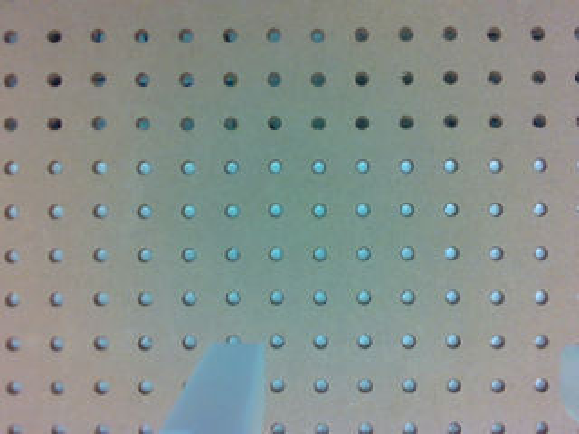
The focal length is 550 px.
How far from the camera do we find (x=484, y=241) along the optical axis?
1.040 feet

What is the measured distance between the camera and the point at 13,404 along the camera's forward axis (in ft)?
1.045

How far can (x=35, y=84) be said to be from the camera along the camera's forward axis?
0.318m

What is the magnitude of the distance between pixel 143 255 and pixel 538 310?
0.743ft

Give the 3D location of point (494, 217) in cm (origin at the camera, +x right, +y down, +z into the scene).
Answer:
(11.6, 0.1, 31.7)

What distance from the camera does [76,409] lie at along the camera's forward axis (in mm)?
318

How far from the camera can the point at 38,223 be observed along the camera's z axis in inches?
12.53

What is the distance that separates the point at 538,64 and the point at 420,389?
196 mm

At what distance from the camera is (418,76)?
1.040 ft

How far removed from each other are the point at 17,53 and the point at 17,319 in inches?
5.95

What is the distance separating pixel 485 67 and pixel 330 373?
7.67 inches

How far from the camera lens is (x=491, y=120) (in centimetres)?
32.1

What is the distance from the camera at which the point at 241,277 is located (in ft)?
1.040

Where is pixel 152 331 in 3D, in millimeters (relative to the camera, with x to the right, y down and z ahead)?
(-79, 66, 318)

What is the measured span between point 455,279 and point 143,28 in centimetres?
22.7

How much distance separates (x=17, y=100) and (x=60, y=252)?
0.294ft

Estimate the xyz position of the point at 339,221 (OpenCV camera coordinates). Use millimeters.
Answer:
(28, 3, 317)

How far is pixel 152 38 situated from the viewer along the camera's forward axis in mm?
317
